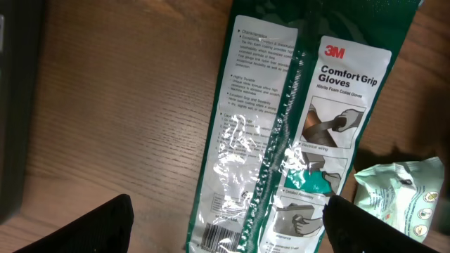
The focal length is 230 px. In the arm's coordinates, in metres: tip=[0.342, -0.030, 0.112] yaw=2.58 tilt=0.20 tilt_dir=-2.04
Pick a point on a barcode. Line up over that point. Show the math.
Barcode: at (221, 239)
Going straight down, the gripper lands at: (228, 134)
Error right in the image ≈ -0.006 m
Error up in the image ≈ -0.110 m
Image right, in the arm's axes = (cos(yaw), sin(yaw)) = (cos(2.58), sin(2.58)) = (-0.846, 0.533)
Image up, in the arm's axes = (-sin(yaw), cos(yaw)) = (-0.533, -0.846)
Move = error right × image right + error up × image up = -0.006 × (-0.846, 0.533) + (-0.110) × (-0.533, -0.846) = (0.064, 0.090) m
New position = tip + move = (0.342, -0.030) + (0.064, 0.090) = (0.406, 0.060) m
Distance to move = √(0.064² + 0.090²) = 0.110 m
Lined up before moving (within 0.02 m)? 0.110 ≥ 0.02, so no
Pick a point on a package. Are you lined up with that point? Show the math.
Package: at (311, 49)
Going straight down, the gripper lands at: (228, 134)
Error right in the image ≈ 0.064 m
Error up in the image ≈ 0.071 m
Image right, in the arm's axes = (cos(yaw), sin(yaw)) = (cos(2.58), sin(2.58)) = (-0.846, 0.533)
Image up, in the arm's axes = (-sin(yaw), cos(yaw)) = (-0.533, -0.846)
Move = error right × image right + error up × image up = 0.064 × (-0.846, 0.533) + 0.071 × (-0.533, -0.846) = (-0.092, -0.026) m
New position = tip + move = (0.342, -0.030) + (-0.092, -0.026) = (0.250, -0.056) m
Distance to move = √((-0.092)² + (-0.026)²) = 0.096 m
Lined up (within 0.02 m)? 0.096 ≥ 0.02, so no
